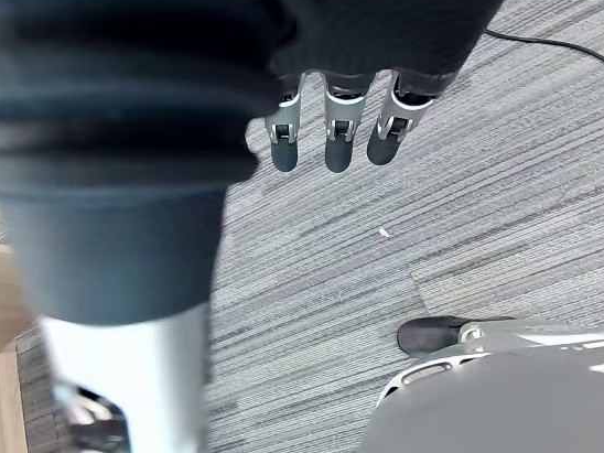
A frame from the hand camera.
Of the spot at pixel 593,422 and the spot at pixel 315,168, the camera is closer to the spot at pixel 593,422.
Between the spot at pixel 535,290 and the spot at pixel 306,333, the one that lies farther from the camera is the spot at pixel 306,333.
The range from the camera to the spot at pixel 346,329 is 61 centimetres.
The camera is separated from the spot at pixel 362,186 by 65 centimetres.
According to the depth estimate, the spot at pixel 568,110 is 56 centimetres from the camera.
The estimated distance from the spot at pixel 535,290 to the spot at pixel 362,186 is 33 centimetres.
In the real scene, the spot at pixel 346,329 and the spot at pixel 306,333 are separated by 8 centimetres, point to point.
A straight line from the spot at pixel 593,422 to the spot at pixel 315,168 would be 60 centimetres long.
